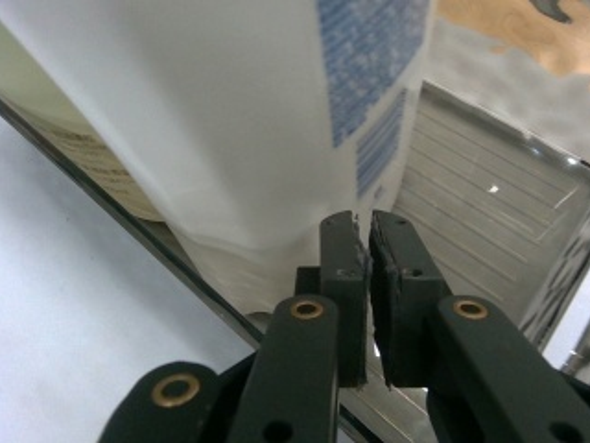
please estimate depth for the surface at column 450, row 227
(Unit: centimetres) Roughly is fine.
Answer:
17
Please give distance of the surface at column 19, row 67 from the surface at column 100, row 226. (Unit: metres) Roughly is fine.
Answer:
0.10
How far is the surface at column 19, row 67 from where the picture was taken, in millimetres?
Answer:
100
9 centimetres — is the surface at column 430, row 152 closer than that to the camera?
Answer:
No
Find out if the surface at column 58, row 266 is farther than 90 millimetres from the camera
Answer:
Yes
